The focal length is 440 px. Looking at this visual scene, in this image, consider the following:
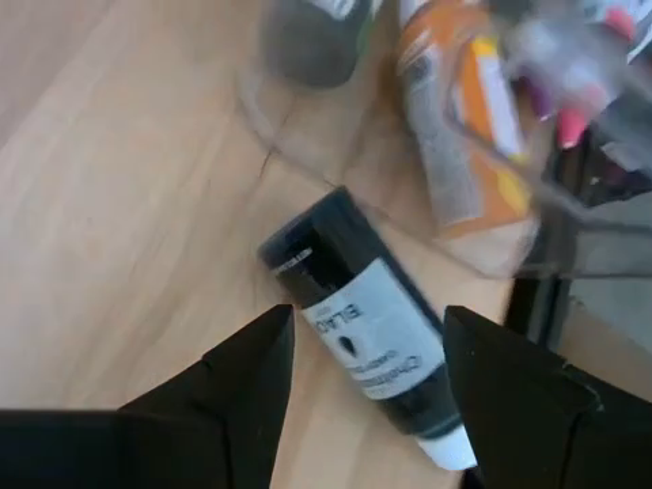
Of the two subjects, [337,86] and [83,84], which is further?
[337,86]

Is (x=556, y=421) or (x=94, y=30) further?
(x=94, y=30)

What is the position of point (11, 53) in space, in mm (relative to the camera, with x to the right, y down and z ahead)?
(-94, -57, 130)

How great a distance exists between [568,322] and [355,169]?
0.411ft

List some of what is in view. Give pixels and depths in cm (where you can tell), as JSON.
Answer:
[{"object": "orange-and-white tube", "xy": [459, 129]}, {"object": "pale label", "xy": [363, 326], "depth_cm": 13.3}]

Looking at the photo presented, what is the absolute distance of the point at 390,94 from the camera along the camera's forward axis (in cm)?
18.3

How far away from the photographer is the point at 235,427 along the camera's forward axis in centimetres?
6.1

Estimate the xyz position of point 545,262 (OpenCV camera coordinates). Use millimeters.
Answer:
(100, 8, 200)

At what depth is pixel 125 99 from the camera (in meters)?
0.141

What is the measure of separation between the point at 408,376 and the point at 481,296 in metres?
0.067

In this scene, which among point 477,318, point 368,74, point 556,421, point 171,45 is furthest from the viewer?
point 368,74

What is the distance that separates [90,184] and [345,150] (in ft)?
0.292

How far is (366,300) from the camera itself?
0.131 m

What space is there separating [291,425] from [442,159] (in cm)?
11.0

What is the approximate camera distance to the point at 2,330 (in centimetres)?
11.8

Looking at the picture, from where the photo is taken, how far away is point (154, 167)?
141mm

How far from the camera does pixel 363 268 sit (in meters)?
0.131

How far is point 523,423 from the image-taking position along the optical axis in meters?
0.070
